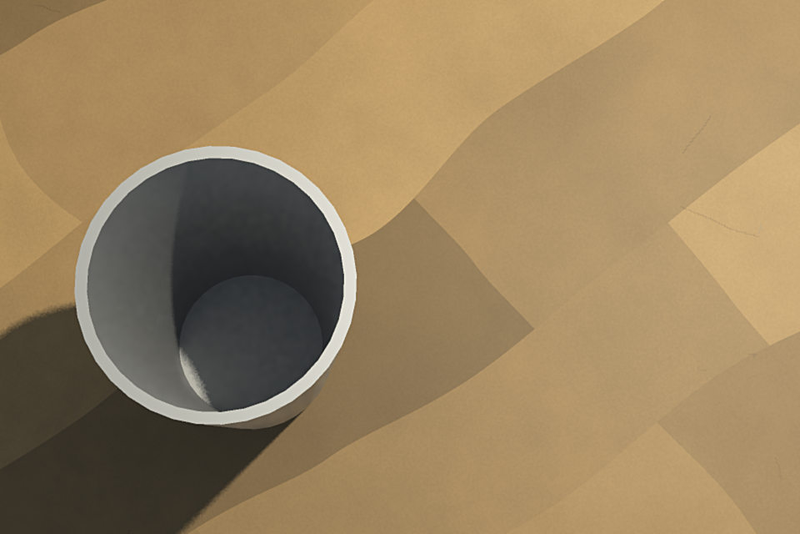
Q1. Is the distance from the camera to point (x=42, y=30) smaller than the distance from the camera to point (x=108, y=349)? Yes or no?
A1. No

Q2. What's the length of the vector from the cup located at (x=217, y=288) to point (x=87, y=355)? [m]
A2. 0.043 m

Q3. Find the real distance, not the image one, between point (x=316, y=249) and point (x=48, y=146). [m]
A3. 0.119 m

Q4. Give the 3D distance separating point (x=133, y=239) and point (x=108, y=349). [m]
A4. 0.037 m

Q5. How much distance separates the camera from the cup located at (x=217, y=288)? [m]
A5. 0.622 m

Q6. How far is point (x=48, y=146) from where the picture was taken? [m]
A6. 0.635 m

Q7. how far away is point (x=232, y=338) from the camera in this shot
[m]
A7. 0.620 m

Q8. How far does point (x=316, y=249) lie from the point of view of this shot? [m]
A8. 0.556 m

